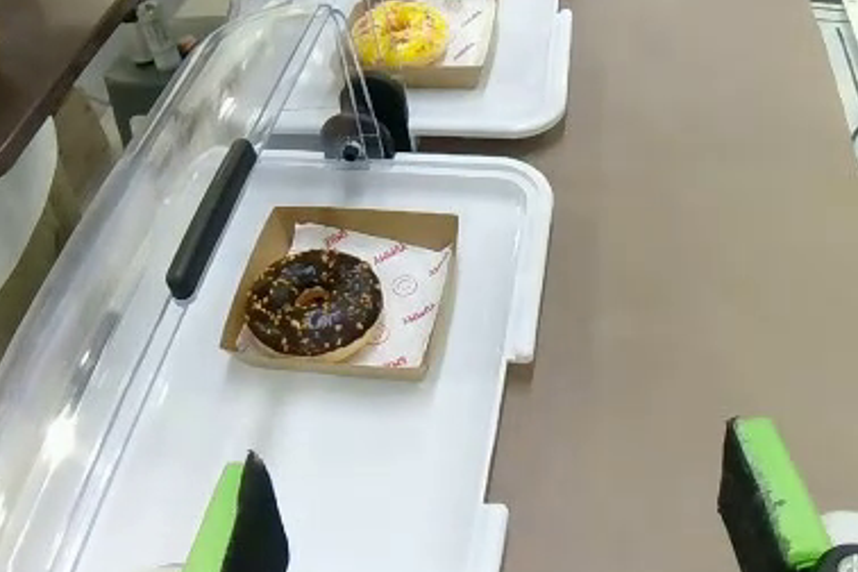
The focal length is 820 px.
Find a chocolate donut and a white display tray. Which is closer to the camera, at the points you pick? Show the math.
Chocolate donut: at (314, 307), depth: about 54.6 cm
White display tray: at (520, 98), depth: about 69.9 cm
Comparison: 54.6 < 69.9
Closer to the camera: chocolate donut
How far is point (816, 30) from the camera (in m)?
0.75
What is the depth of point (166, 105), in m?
0.51
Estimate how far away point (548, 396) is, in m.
0.51
